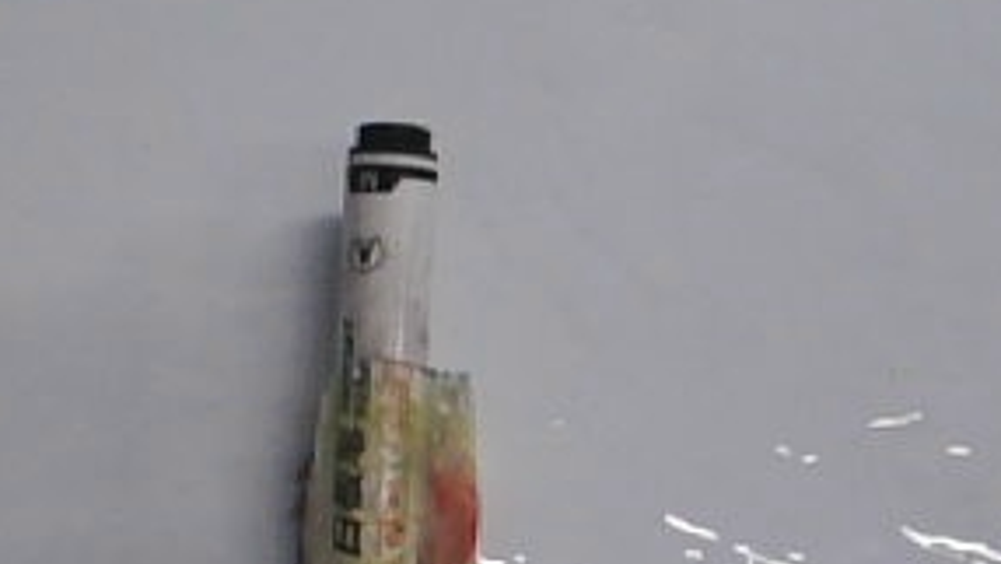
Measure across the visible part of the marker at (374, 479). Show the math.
True span ≈ 1.5 cm
Opposite edges: (331, 477), (422, 482)
Span in pixels = sqrt((422 - 331)^2 + (482 - 477)^2) = 91 px
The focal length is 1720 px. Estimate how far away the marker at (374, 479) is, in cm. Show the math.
Distance = focal length * true span / span in pixels = 1720 * 1.5 / 91 = 28.4 cm
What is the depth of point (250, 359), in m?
0.301
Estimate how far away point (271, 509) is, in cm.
30.0
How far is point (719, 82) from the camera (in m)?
0.312
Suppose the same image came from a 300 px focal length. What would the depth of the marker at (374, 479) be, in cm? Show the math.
Distance = focal length * true span / span in pixels = 300 * 1.5 / 91 = 4.9 cm
